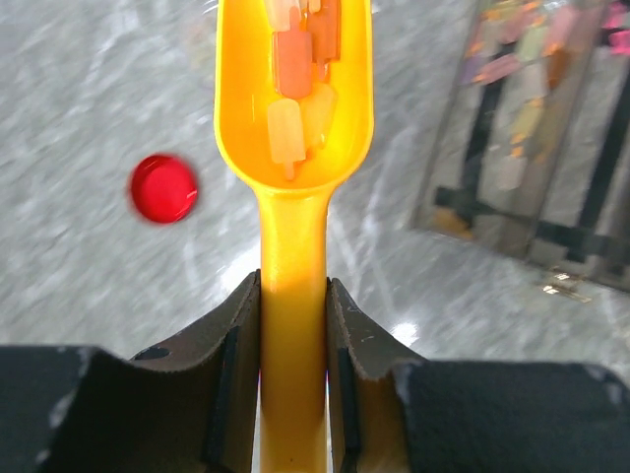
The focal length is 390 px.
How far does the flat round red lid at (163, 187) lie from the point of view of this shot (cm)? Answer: Approximately 35.7 cm
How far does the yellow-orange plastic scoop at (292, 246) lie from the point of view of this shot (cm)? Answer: Approximately 12.9 cm
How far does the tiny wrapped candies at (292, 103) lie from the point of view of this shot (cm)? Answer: Approximately 15.2 cm
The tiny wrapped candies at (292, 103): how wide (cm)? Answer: Approximately 1.3 cm
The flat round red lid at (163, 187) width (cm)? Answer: Approximately 6.5 cm
